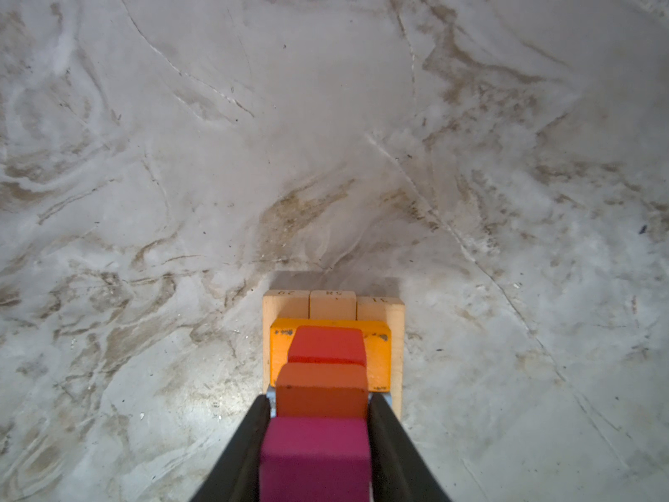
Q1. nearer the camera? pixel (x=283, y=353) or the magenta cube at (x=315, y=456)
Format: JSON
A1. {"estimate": "magenta cube at (x=315, y=456)"}

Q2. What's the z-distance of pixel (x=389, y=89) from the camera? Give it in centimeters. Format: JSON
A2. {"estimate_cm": 15.2}

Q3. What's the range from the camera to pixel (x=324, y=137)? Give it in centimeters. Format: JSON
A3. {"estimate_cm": 15.4}

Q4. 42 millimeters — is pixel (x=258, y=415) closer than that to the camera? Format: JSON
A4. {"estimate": false}

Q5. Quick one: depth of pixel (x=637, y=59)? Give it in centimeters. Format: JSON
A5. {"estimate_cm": 15.1}

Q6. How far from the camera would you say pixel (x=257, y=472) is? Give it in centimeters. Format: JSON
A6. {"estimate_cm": 7.5}

